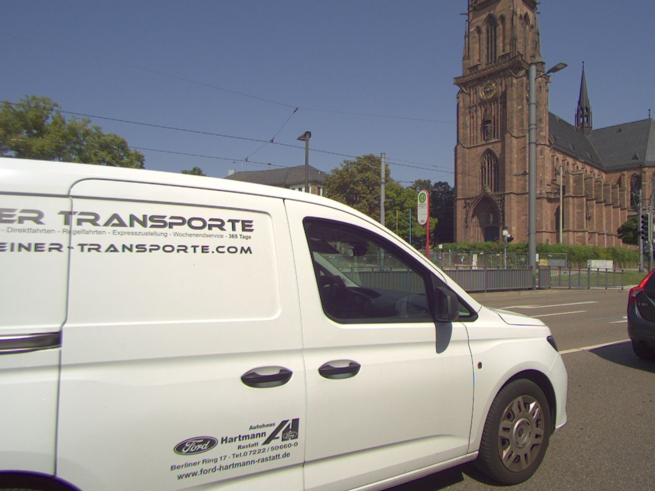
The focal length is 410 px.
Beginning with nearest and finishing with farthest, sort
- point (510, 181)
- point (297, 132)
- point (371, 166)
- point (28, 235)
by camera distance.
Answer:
1. point (28, 235)
2. point (297, 132)
3. point (510, 181)
4. point (371, 166)

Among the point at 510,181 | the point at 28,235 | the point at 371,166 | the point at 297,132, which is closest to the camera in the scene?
the point at 28,235

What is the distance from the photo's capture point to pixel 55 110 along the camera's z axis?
1.61m

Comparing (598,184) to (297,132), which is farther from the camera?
(598,184)

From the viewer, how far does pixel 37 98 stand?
152 cm

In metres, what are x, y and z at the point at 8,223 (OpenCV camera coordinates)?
(-1.13, -0.08, 1.48)

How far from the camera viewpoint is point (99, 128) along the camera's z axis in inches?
65.3

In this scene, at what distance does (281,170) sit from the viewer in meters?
2.02

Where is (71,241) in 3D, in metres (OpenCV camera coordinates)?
(-0.94, -0.01, 1.52)

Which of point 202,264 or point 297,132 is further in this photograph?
point 297,132

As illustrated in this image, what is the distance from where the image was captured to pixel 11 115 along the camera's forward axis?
150 centimetres

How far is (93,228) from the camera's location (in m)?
1.60

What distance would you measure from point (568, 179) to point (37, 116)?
81.0m

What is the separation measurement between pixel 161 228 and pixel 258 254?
411 mm

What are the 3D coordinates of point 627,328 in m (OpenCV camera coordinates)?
(3.96, 1.05, 5.26)

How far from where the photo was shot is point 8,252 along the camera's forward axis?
4.86 ft

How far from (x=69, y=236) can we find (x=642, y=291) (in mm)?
6371

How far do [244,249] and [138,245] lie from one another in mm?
435

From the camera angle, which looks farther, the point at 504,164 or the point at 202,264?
the point at 504,164

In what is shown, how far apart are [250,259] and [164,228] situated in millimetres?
372

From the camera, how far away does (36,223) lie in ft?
5.08

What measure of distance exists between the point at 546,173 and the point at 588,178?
298 inches

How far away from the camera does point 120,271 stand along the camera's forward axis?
5.41 ft
